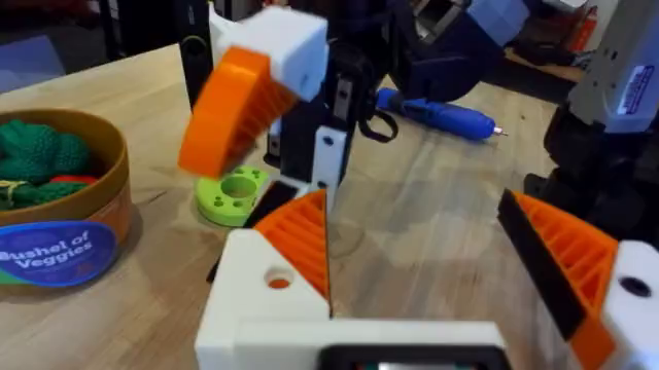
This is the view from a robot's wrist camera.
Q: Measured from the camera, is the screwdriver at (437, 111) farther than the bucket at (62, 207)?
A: Yes.
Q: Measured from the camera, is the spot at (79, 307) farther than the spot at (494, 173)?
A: No.
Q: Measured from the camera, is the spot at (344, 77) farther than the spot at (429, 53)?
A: No.
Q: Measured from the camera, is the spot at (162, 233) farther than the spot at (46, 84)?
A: No.
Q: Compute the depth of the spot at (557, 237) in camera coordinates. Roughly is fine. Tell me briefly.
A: It's 5 inches away.
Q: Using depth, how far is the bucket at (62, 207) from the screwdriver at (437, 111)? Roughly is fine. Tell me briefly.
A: Close to 21 inches.
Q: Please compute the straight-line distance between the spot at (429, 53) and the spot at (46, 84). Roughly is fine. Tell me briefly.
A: Somewhere around 22 inches.
